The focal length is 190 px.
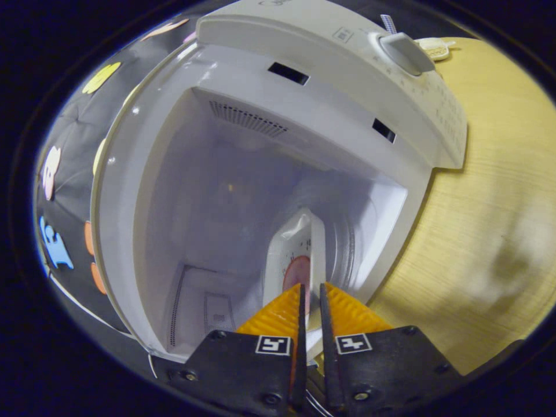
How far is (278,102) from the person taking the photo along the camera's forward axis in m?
0.09

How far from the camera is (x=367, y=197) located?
0.557 feet

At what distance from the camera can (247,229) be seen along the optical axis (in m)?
0.38

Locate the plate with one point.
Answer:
[296, 255]

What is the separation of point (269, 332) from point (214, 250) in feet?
1.10

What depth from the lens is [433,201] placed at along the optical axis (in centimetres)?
13.9

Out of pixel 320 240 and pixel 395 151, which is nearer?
pixel 395 151

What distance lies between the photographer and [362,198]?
175mm

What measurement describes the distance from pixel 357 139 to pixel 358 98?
0.03 meters

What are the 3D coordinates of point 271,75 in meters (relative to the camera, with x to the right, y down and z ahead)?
(-0.008, -0.088, 0.082)

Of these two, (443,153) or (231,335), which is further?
(443,153)

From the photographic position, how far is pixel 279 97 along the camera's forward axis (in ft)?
0.29

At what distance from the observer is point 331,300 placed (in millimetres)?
106

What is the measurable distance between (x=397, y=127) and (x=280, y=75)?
0.313 ft

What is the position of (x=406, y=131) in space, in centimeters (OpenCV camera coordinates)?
(9.6, -7.0, 10.7)

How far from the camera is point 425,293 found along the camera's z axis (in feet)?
0.37

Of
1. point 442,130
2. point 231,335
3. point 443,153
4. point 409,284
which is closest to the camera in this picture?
point 231,335

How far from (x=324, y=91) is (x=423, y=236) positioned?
169 millimetres
